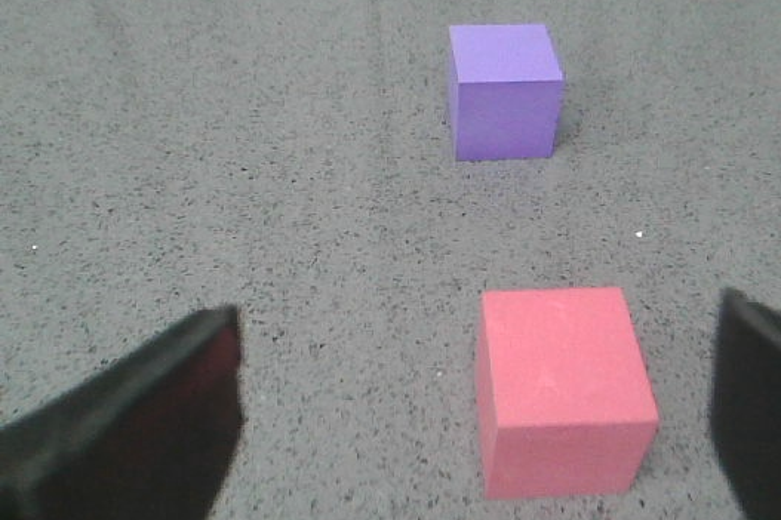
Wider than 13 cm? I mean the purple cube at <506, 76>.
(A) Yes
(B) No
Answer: B
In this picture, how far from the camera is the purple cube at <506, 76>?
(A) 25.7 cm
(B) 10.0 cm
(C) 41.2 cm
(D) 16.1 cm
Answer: C
